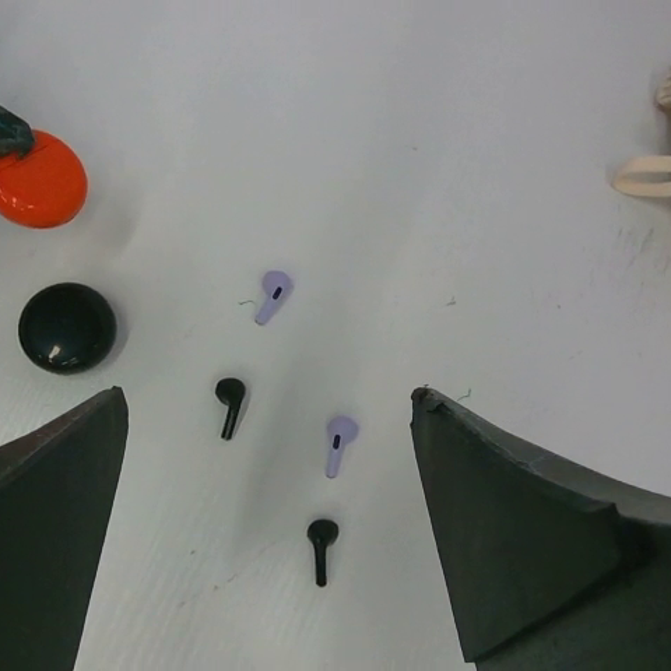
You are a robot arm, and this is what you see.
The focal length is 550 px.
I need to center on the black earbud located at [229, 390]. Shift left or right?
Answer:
left
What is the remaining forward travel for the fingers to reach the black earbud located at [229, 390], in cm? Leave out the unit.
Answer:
8.0
